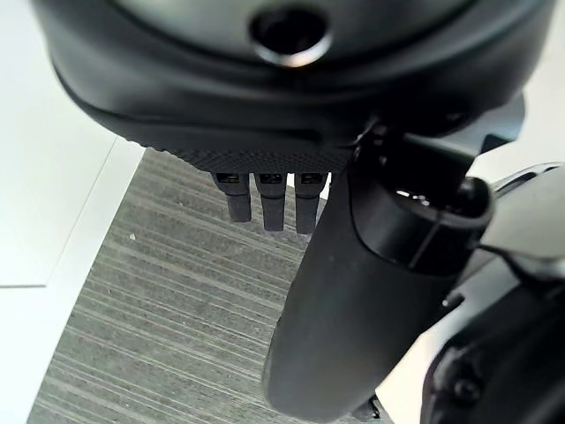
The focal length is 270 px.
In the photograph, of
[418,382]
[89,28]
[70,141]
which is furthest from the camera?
[70,141]

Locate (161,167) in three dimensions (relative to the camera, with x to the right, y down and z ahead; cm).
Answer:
(-30.8, -12.2, 61.8)

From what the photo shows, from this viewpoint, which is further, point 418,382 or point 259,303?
point 259,303

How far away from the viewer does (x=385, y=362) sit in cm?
7.7

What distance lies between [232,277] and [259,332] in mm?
130

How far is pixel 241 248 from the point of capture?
59.6 centimetres

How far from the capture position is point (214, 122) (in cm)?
5.6

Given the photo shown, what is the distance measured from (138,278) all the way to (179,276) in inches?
3.44

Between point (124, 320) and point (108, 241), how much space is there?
17.1 cm

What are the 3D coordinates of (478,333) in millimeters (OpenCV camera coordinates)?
(61, 38, 89)

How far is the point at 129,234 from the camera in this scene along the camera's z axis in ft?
1.937

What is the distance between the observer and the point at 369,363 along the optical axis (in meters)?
0.078

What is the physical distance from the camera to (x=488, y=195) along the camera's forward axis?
61 mm

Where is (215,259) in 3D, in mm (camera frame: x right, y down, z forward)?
(-174, 85, 590)

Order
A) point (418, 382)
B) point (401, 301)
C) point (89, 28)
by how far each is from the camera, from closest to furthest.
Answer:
1. point (89, 28)
2. point (401, 301)
3. point (418, 382)

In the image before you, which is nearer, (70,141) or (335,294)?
(335,294)

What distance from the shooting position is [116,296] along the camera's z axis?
0.568 meters

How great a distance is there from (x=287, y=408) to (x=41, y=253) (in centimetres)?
54.0

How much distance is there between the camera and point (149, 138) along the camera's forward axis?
0.064m

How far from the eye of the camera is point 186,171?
0.618 metres

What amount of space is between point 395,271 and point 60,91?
1.665 ft

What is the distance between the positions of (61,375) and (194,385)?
0.266 metres
